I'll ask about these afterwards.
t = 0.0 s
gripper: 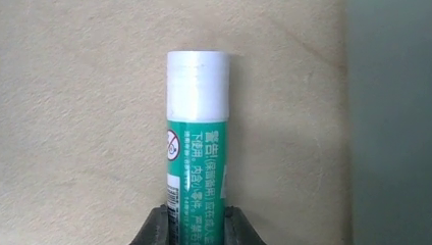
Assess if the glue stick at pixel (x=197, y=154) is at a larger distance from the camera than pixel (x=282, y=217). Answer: no
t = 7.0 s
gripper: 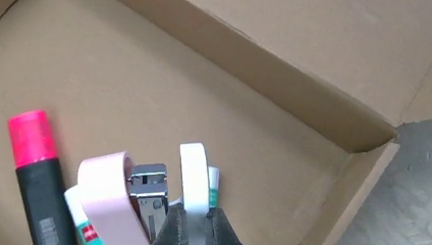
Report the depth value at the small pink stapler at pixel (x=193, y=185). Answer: The camera sees the small pink stapler at pixel (x=193, y=185) at a depth of 14 centimeters.
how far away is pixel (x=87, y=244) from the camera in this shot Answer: The image puts pixel (x=87, y=244) at a depth of 25 centimeters.
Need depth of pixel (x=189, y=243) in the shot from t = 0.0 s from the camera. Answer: The distance between the camera and pixel (x=189, y=243) in the shot from t = 0.0 s comes out to 13 centimeters.
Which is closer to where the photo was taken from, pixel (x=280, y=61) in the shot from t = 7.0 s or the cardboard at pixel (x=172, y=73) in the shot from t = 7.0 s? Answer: In the depth comparison of pixel (x=280, y=61) in the shot from t = 7.0 s and the cardboard at pixel (x=172, y=73) in the shot from t = 7.0 s, the closer one is pixel (x=280, y=61) in the shot from t = 7.0 s.
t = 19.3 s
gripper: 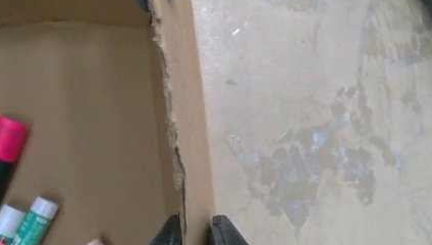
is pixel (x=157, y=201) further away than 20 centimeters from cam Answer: yes
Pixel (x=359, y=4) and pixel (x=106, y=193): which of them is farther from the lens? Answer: For pixel (x=359, y=4) versus pixel (x=106, y=193), the deeper object is pixel (x=359, y=4).
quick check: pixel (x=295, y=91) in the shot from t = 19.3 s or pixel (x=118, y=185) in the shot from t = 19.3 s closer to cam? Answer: Weighing pixel (x=295, y=91) in the shot from t = 19.3 s against pixel (x=118, y=185) in the shot from t = 19.3 s for camera distance, the nearer is pixel (x=118, y=185) in the shot from t = 19.3 s.
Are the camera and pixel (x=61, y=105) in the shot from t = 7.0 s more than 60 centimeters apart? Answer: no
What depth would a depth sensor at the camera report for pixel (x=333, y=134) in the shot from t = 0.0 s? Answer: In camera coordinates, pixel (x=333, y=134) in the shot from t = 0.0 s has a depth of 16 centimeters.
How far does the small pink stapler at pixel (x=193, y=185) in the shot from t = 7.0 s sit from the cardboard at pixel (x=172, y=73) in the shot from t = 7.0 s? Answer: Between the cardboard at pixel (x=172, y=73) in the shot from t = 7.0 s and the small pink stapler at pixel (x=193, y=185) in the shot from t = 7.0 s, the distance is 16 centimeters.
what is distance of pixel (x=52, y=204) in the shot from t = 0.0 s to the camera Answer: Measured from the camera, pixel (x=52, y=204) in the shot from t = 0.0 s is 15 centimeters away.
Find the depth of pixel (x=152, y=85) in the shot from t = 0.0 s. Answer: The image puts pixel (x=152, y=85) in the shot from t = 0.0 s at a depth of 15 centimeters.
